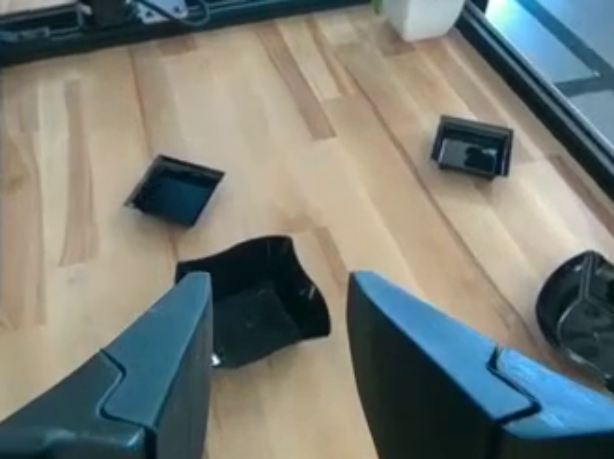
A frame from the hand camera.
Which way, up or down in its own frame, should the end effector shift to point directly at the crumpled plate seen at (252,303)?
down
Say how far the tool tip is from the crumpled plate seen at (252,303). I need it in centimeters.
about 32.6 centimeters
